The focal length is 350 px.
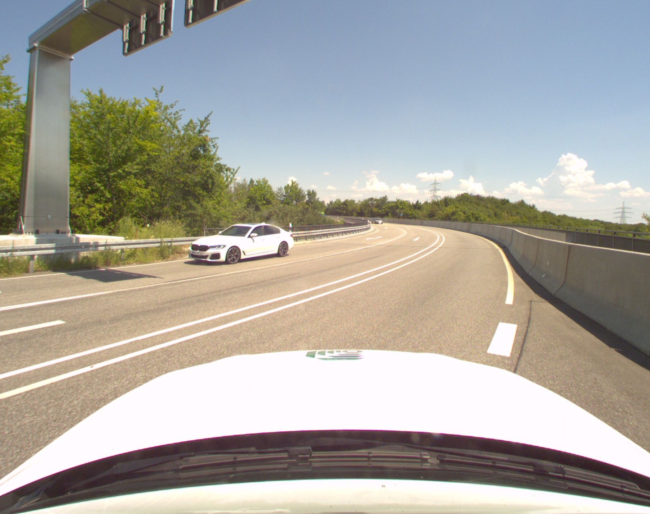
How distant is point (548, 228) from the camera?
2527cm

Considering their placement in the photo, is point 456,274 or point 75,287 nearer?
point 75,287

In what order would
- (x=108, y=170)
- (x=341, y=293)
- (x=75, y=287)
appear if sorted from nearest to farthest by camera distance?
(x=341, y=293)
(x=75, y=287)
(x=108, y=170)

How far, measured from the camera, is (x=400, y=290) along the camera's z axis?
813cm

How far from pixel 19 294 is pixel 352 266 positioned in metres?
8.89

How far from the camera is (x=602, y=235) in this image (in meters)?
14.7

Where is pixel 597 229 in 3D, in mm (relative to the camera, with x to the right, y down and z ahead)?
(12068, -1238, 15183)

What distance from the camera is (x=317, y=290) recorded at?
8133mm

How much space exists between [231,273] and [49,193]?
770 centimetres

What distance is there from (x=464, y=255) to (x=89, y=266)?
51.0ft

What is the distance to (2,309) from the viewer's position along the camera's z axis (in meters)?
6.54

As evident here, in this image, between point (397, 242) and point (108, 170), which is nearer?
point (108, 170)

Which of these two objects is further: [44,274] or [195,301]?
[44,274]

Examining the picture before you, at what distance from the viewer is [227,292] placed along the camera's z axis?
791 cm

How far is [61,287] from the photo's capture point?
8731mm

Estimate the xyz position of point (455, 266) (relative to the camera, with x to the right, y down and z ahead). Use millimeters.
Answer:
(4683, 314, 12529)

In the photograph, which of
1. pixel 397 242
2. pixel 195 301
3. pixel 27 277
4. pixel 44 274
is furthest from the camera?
pixel 397 242

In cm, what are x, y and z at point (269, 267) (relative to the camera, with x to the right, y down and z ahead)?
(-189, 33, 1224)

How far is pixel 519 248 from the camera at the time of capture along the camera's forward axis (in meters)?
16.0

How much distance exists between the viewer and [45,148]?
12208 millimetres

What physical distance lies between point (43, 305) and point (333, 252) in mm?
12437

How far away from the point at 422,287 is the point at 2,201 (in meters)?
19.0

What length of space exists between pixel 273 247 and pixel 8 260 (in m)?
8.41
